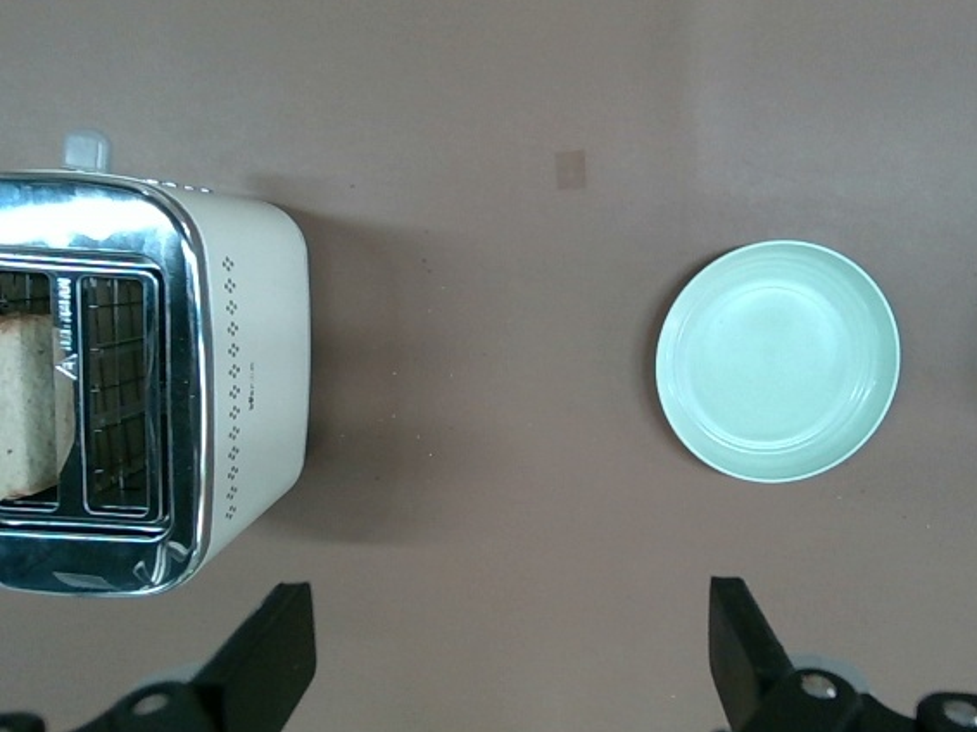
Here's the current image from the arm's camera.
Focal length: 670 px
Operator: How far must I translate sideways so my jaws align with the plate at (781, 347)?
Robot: Approximately 194 millimeters right.
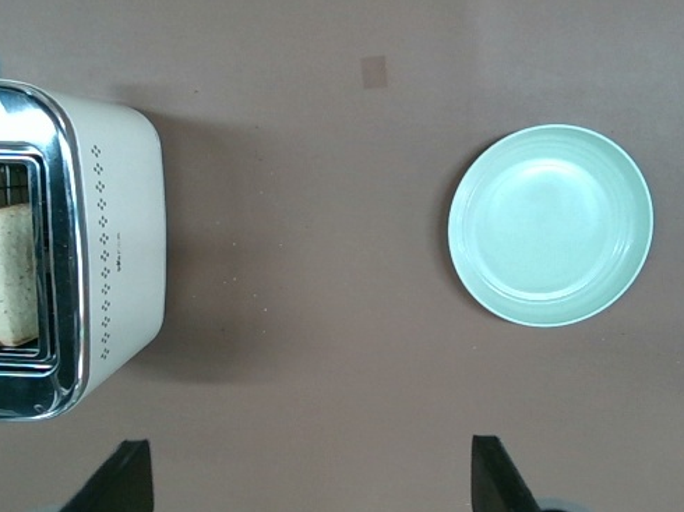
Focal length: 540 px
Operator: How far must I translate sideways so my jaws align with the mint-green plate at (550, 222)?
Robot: Approximately 211 millimeters right.
